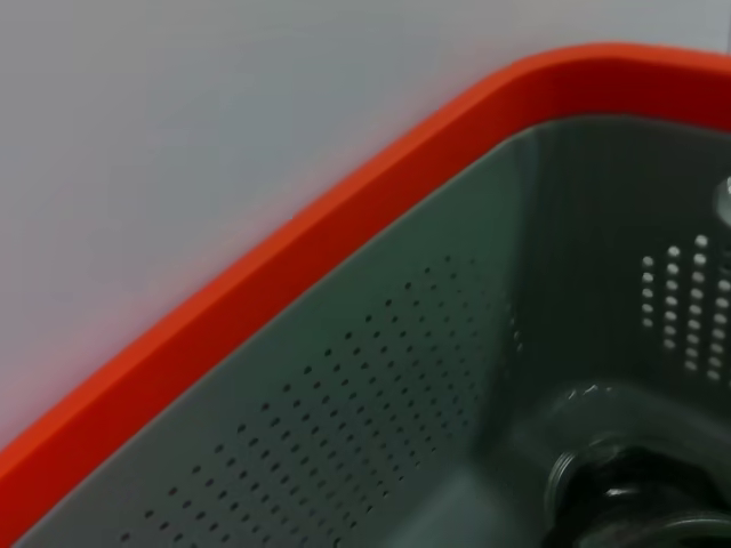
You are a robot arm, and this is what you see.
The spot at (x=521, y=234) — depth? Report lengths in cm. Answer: 28.8 centimetres
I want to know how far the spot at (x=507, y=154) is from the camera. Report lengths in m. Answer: 0.260 metres
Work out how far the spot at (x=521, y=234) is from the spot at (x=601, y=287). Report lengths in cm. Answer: 5.1 centimetres
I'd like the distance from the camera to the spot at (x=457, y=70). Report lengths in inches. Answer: 9.7 inches
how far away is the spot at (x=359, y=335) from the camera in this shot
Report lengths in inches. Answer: 10.2 inches
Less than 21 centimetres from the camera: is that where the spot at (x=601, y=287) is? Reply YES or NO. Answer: NO
